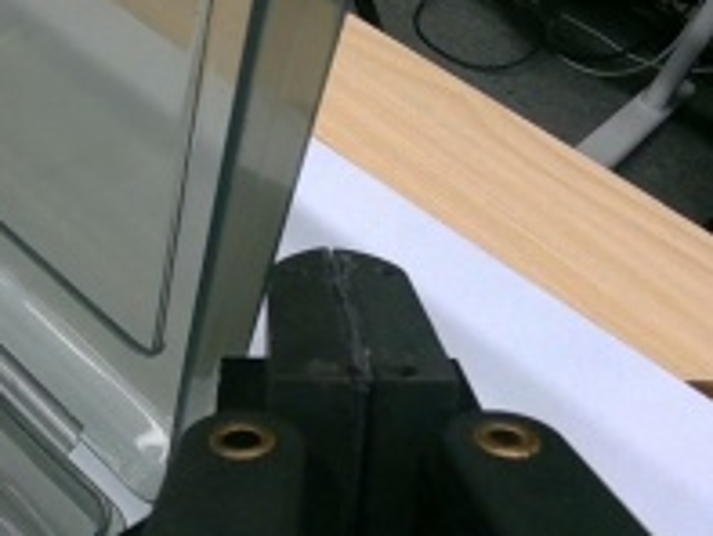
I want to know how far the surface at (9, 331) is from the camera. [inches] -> 4.6 inches
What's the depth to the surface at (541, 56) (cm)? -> 160.1 centimeters
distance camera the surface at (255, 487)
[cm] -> 6.1 centimeters
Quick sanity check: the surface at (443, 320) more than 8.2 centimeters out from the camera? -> Yes
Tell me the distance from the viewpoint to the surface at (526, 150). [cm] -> 29.4 centimeters
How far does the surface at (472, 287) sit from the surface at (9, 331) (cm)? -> 12.4 centimeters
